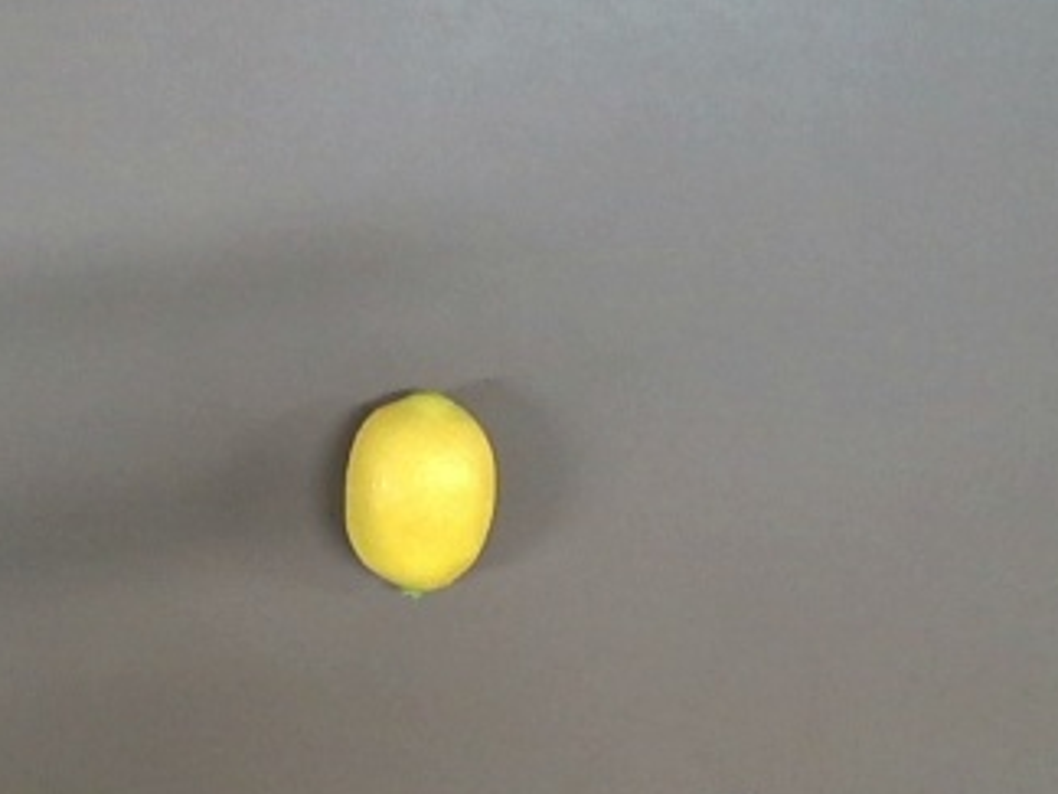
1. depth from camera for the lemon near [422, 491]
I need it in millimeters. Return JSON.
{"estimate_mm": 512}
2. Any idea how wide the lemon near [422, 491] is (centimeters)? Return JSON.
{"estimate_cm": 6.4}
